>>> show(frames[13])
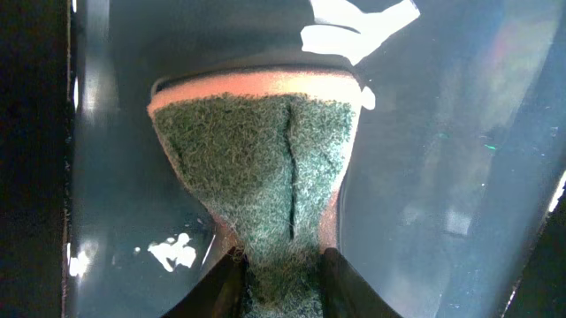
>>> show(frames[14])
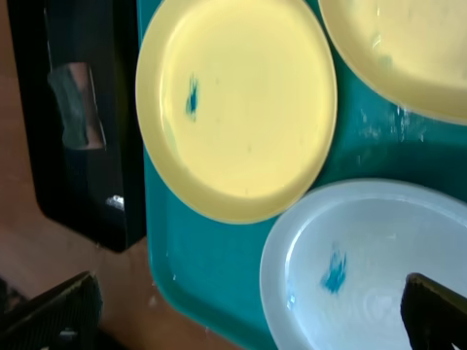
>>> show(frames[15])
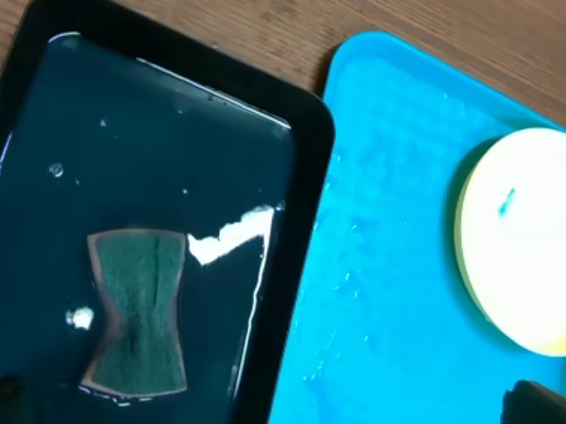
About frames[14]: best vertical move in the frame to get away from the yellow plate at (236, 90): down
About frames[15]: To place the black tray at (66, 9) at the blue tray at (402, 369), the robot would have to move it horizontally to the right in the image.
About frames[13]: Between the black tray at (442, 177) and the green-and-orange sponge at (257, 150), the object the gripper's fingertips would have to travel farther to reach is the black tray.
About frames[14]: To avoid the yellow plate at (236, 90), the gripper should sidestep right.
